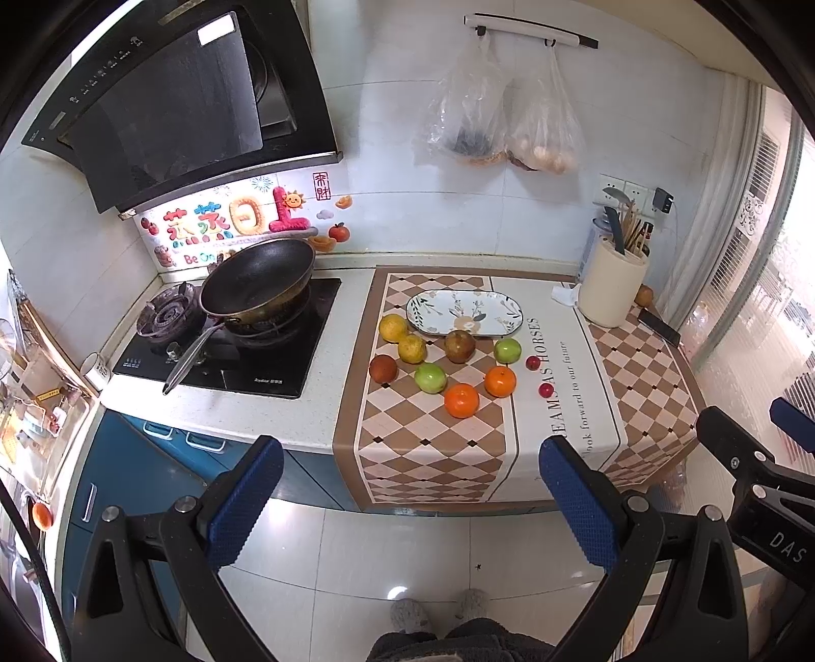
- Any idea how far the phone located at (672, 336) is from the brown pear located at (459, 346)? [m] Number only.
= 0.674
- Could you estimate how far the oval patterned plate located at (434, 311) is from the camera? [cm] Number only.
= 76.2
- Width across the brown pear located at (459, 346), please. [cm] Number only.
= 6.5
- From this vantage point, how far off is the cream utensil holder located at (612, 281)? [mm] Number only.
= 636
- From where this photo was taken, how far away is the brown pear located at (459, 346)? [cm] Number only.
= 62.8
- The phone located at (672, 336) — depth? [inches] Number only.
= 26.8
